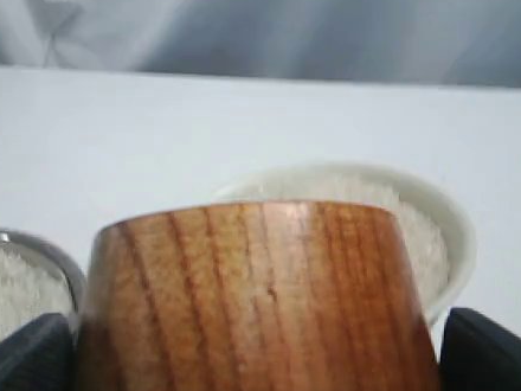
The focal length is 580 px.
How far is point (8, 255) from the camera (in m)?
0.305
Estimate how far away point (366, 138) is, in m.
0.404
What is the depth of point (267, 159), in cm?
40.2
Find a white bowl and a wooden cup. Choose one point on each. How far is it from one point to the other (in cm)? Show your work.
White bowl: pixel (457, 230), depth: about 22.9 cm
Wooden cup: pixel (257, 390), depth: about 8.4 cm
Offset across the image: about 8.3 cm
Depth offset = 22.9 - 8.4 = 14.5 cm
Straight-line distance = sqrt(offset across the image^2 + depth offset^2) = sqrt(8.3^2 + 14.5^2) = 16.7 cm
